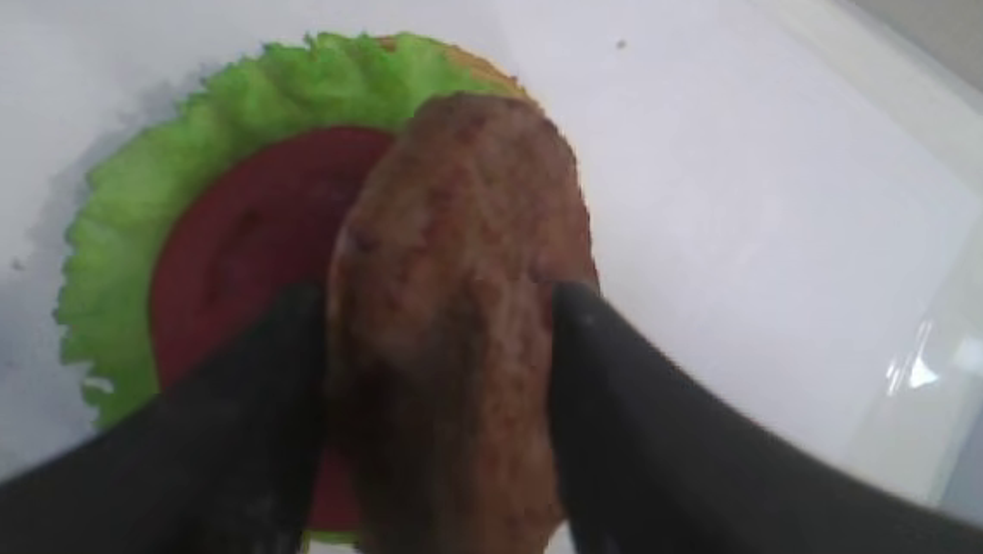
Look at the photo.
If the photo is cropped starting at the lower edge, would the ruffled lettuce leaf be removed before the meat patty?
no
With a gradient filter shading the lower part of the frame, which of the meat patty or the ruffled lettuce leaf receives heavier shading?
the meat patty
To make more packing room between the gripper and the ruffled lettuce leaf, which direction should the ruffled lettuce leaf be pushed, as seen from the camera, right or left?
left
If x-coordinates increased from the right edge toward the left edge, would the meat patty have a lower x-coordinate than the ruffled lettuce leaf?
yes
